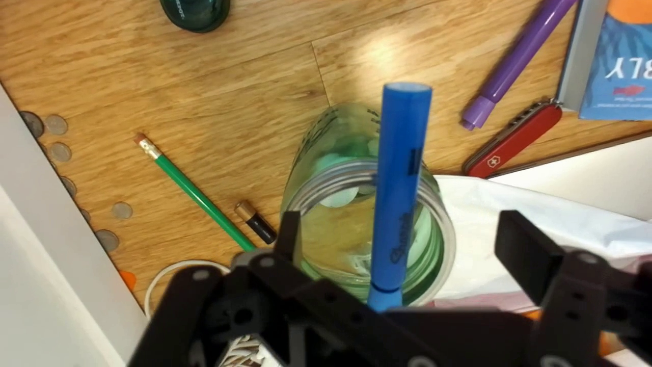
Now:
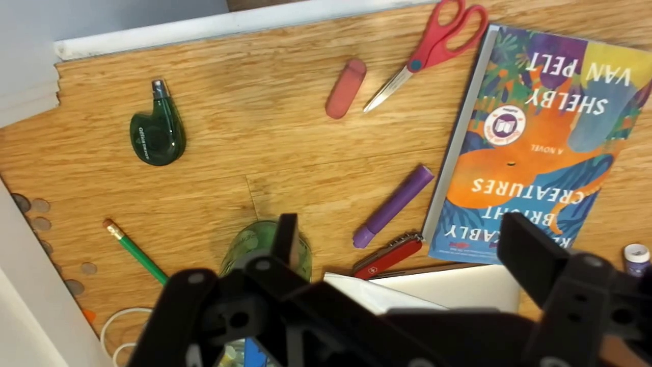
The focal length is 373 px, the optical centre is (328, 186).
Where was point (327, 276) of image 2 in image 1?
[435, 177]
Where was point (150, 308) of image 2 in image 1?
[200, 260]
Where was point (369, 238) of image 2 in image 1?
[486, 112]
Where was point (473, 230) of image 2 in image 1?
[650, 63]
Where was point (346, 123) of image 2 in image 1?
out of view
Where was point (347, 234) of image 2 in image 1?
[452, 117]
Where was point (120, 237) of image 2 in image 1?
[157, 156]
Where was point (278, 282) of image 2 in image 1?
on the gripper
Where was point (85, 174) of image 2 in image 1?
[107, 71]
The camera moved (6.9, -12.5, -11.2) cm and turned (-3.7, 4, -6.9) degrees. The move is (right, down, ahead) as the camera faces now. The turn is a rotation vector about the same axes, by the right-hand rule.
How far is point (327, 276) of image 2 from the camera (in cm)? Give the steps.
Same point in image 1: (435, 177)
Lens distortion: small
Without the rotation = (435, 177) rotated by (3.7, -4, 6.9) degrees = (409, 164)
Shift in y = 164 - 276 = -112 px
Pixels from centre = 164 - 186 = -22 px
Depth = (focal length × move down - pixels from centre × move ahead) / shift = (373 × (-12.5) - (-22) × (-11.2)) / (-112) = (-4662.5 - 246.4) / (-112) = -4908.9 / (-112) = 43.8 cm
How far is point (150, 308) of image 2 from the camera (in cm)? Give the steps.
Same point in image 1: (200, 260)
Lens distortion: small
Without the rotation = (200, 260) rotated by (3.7, -4, 6.9) degrees = (165, 219)
Shift in y = 219 - 308 = -89 px
Pixels from centre = 219 - 186 = 33 px
Depth = (focal length × move down - pixels from centre × move ahead) / shift = (373 × (-12.5) - 33 × (-11.2)) / (-89) = (-4662.5 - (-369.6)) / (-89) = -4292.9 / (-89) = 48.2 cm
